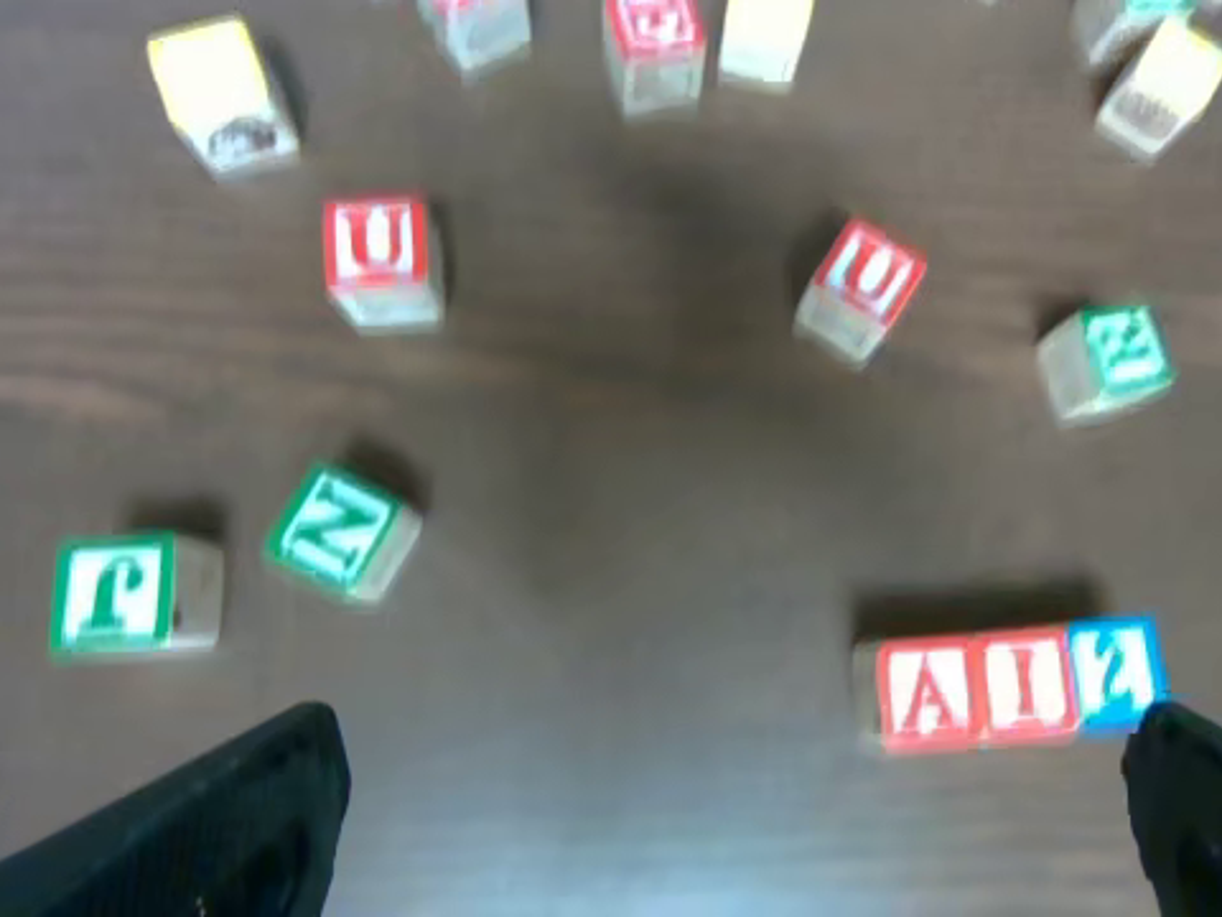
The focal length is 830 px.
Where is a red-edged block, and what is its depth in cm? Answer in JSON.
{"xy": [635, 59], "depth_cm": 28.0}
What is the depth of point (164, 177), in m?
0.281
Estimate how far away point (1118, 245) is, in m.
0.322
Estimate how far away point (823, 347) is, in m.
0.297
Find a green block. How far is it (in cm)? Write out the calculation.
Position in the image: (115, 571)
Edges: (54, 593), (174, 593)
Apparent span = 174 - 54 = 120 px
True span ≈ 3.1 cm
Distance = focal length * true span / apparent span = 830 * 3.1 / 120 = 21.4 cm
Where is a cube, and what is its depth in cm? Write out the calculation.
Position in the image: (217, 85)
Edges: (170, 115), (274, 81)
Apparent span = sqrt((274 - 170)^2 + (115 - 81)^2) = 109 px
True span ≈ 3.3 cm
Distance = focal length * true span / apparent span = 830 * 3.3 / 109 = 25.1 cm
